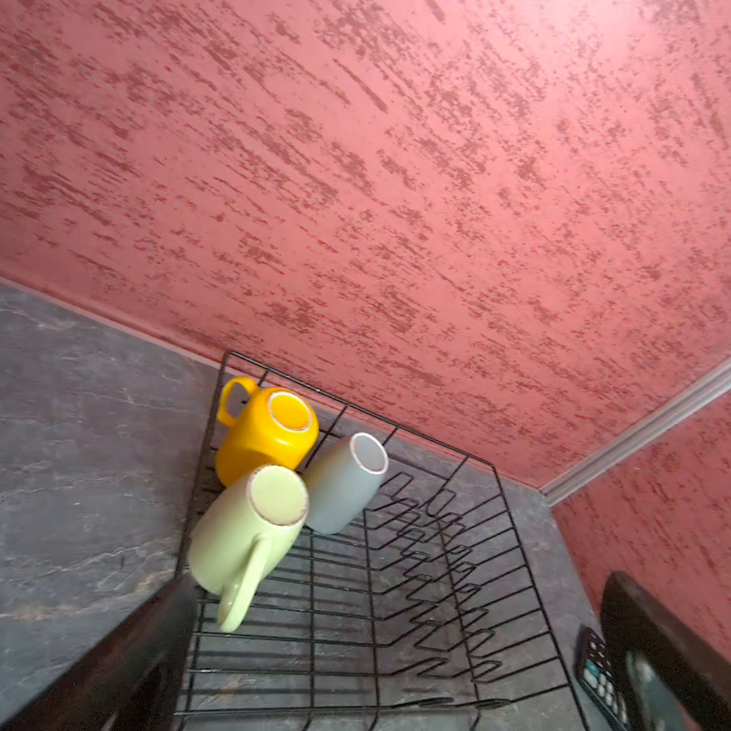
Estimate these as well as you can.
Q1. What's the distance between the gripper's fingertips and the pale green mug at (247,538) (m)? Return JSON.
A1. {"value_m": 0.284}

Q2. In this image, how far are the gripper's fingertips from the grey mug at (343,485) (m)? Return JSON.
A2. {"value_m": 0.369}

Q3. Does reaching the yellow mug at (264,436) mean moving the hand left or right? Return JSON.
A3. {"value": "left"}

